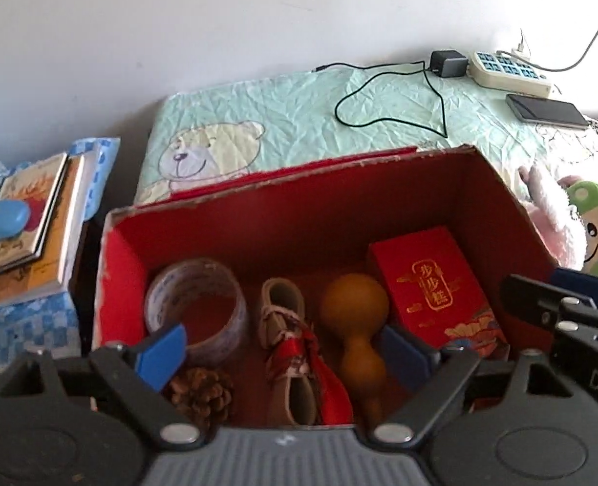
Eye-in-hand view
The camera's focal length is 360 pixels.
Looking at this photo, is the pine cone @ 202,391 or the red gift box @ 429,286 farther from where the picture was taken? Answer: red gift box
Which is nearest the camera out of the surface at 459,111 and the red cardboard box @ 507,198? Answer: red cardboard box @ 507,198
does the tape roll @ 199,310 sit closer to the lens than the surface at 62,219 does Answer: yes
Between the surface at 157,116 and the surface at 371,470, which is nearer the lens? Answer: surface at 371,470
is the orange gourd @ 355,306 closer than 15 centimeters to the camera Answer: no
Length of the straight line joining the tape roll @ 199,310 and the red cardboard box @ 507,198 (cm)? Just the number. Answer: 28.4
